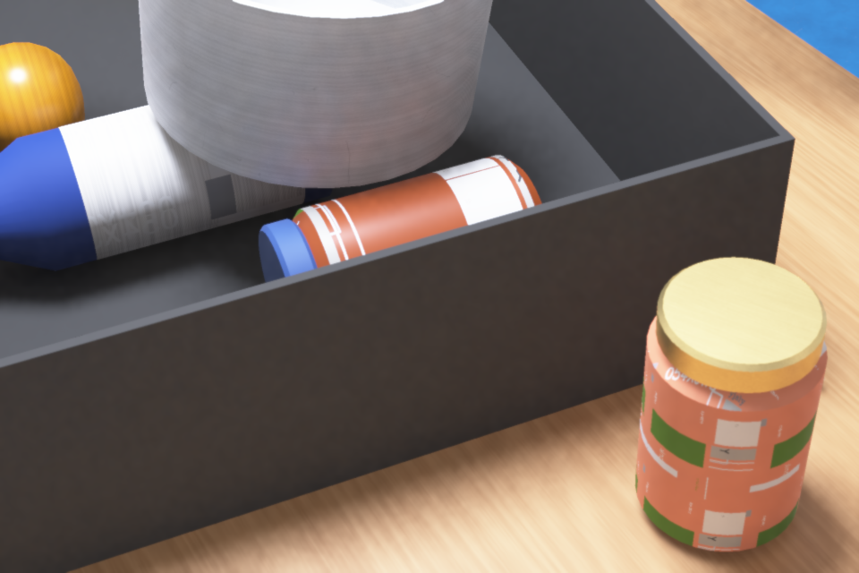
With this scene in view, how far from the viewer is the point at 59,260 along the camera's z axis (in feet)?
2.349

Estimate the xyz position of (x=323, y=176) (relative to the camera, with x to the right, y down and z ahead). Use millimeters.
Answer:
(-49, -51, 677)

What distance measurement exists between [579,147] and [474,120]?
2.51 inches

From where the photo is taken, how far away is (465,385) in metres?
0.632

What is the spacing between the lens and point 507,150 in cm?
81.0

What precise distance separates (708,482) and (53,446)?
253 millimetres

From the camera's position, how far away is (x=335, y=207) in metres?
0.668

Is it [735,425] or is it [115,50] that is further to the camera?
[115,50]

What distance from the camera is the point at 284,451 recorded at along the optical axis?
0.614m

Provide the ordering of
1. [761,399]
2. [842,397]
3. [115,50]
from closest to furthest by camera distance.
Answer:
[761,399] < [842,397] < [115,50]

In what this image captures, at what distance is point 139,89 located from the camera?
0.868 metres

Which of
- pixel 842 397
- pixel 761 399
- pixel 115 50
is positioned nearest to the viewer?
pixel 761 399

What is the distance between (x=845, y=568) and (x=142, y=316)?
1.141 feet

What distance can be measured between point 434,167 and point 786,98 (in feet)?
0.690

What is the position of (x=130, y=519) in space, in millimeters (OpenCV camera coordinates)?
(-123, 96, 604)

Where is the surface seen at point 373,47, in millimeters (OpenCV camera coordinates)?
(-24, -102, 631)

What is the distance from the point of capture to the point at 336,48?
627 millimetres

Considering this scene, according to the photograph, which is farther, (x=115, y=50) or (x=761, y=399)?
(x=115, y=50)

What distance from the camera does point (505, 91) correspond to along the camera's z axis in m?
0.853

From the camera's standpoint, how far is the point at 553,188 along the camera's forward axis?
2.571 ft

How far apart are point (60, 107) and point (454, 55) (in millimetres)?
235

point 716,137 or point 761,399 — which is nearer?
point 761,399

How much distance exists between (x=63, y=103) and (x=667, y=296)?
0.373 meters
